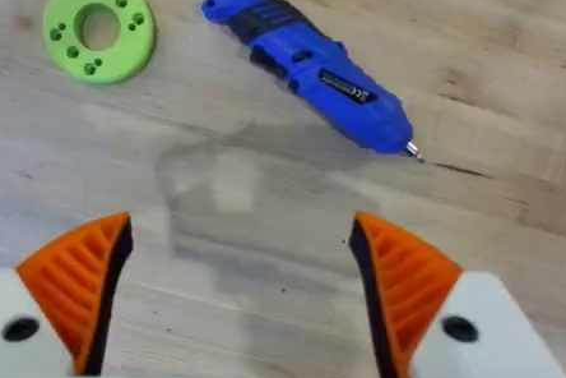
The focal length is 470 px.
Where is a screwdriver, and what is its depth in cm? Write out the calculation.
Pixel: (310, 68)
Endpoints: (298, 97), (342, 44)
Size in the image = sqrt((342 - 298)**2 + (97 - 44)**2) = 69 px
Actual size ~ 5.7 cm
Distance from the camera = focal length * actual size / size in the image = 470 * 5.7 / 69 = 38.8 cm
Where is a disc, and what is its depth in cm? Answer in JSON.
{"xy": [98, 26], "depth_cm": 40.2}
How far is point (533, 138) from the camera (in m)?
0.45
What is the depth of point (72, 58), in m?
0.40
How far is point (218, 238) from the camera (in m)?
0.43
